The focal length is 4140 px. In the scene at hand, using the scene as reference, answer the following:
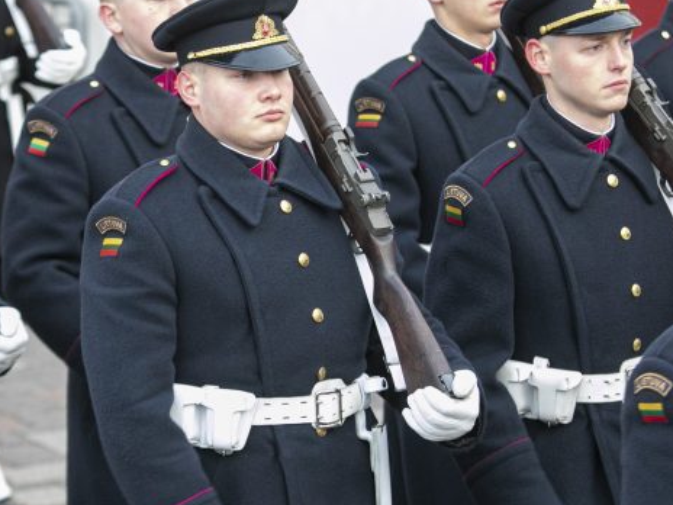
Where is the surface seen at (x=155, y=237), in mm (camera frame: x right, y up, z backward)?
(-350, 30, -8026)

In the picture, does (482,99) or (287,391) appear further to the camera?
(482,99)

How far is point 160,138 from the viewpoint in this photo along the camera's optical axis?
1033 cm

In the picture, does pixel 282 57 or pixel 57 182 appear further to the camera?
pixel 57 182

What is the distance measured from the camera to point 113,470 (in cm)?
793

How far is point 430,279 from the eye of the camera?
9.01 metres

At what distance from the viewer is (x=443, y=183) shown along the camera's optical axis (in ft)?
33.8

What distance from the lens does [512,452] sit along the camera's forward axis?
8476mm

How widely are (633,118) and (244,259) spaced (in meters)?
1.45

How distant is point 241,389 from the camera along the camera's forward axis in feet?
26.4

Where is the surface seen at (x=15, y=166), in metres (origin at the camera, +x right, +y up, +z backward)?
(-0.81, 0.22, -10.46)

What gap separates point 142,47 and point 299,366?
2.50 meters

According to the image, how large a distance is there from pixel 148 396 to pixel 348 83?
680cm

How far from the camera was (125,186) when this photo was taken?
27.0 ft

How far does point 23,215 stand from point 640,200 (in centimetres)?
190

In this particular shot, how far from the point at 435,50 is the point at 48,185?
42.4 inches

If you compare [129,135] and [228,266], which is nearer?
[228,266]

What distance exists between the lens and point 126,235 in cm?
804

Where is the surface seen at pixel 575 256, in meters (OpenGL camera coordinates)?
(0.51, -0.01, -8.79)

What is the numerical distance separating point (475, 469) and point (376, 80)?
7.32 feet

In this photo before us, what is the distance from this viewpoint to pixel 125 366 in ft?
25.7
